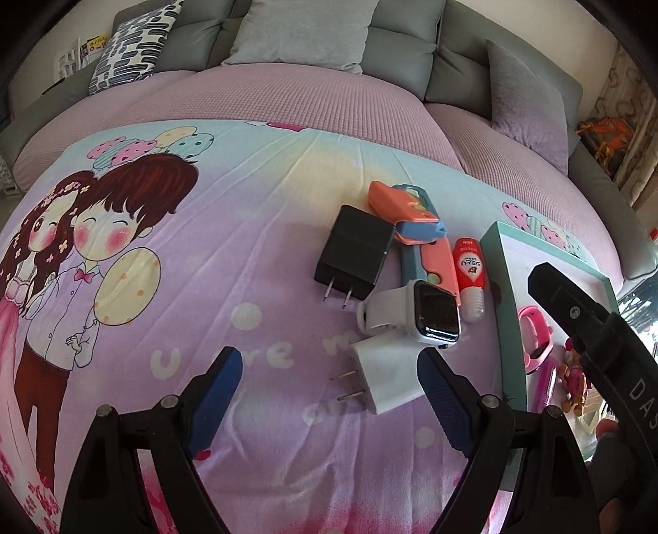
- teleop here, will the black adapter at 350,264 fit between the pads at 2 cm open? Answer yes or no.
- No
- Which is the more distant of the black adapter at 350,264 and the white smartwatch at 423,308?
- The black adapter lies farther out.
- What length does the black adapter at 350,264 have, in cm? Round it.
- Roughly 6 cm.
